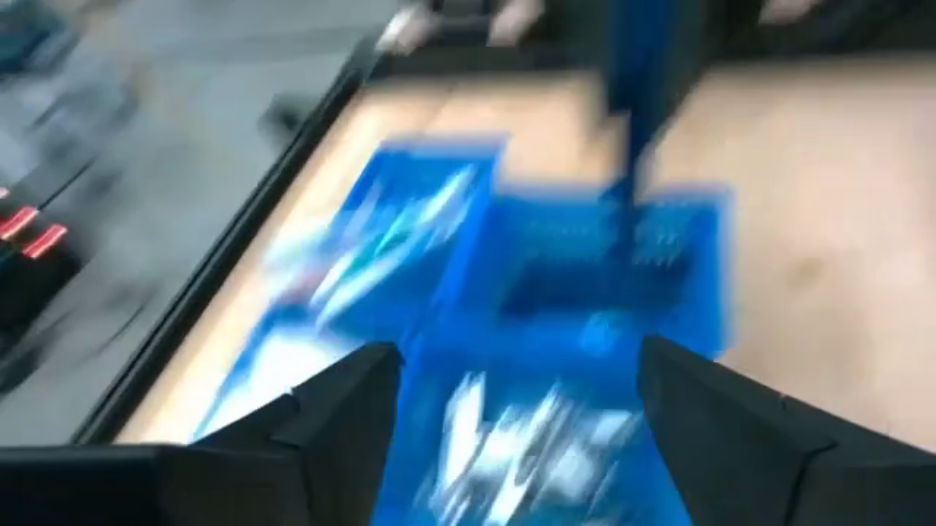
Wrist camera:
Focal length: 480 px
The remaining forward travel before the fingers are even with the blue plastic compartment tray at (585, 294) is 8.3in.
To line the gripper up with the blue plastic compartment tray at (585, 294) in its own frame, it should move 2.7in to the right and 3.0in down.
